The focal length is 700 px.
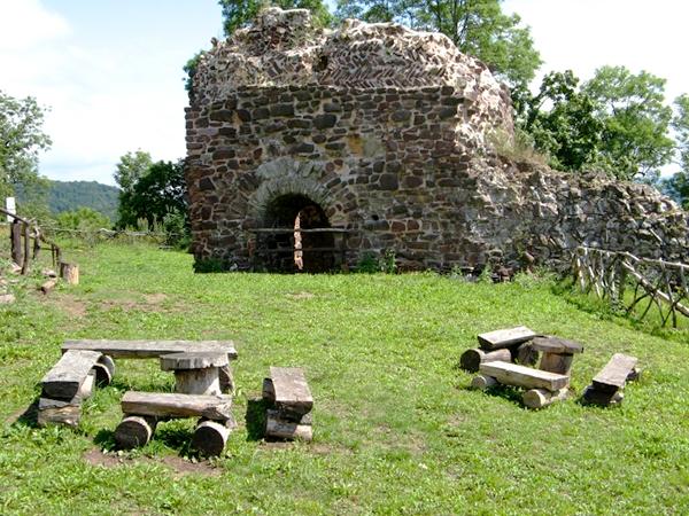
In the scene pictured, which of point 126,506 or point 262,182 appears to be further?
point 262,182

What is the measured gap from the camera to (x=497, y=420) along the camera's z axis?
6102 mm

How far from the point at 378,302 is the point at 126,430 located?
247 inches

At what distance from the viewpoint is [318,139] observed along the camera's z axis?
1432 centimetres

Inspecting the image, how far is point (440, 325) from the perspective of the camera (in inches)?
373

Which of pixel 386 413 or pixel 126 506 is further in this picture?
pixel 386 413

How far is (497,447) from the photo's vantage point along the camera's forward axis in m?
5.55

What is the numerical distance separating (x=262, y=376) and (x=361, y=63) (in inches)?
367

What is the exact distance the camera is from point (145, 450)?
5.00m

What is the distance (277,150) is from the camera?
1448 centimetres

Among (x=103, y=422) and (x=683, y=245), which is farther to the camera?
(x=683, y=245)

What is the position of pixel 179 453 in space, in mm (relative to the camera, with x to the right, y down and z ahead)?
(-1192, 1416, 5055)

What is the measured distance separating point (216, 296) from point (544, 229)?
23.5 ft

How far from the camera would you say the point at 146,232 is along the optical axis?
2798cm

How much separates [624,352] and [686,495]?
13.3 ft

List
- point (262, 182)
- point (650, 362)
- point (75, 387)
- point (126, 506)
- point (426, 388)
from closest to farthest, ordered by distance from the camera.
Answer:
point (126, 506) → point (75, 387) → point (426, 388) → point (650, 362) → point (262, 182)

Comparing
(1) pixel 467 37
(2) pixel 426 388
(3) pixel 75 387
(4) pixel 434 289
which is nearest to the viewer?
(3) pixel 75 387

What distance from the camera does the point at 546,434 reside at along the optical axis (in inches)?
233

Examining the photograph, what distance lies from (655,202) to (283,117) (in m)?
8.12

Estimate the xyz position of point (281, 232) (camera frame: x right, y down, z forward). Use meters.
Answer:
(-1.32, -0.55, 14.75)

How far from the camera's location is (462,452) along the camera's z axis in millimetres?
5402

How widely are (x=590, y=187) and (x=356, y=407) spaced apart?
10306 millimetres

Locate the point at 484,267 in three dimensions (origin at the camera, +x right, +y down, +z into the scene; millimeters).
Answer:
(2774, 194, 13891)
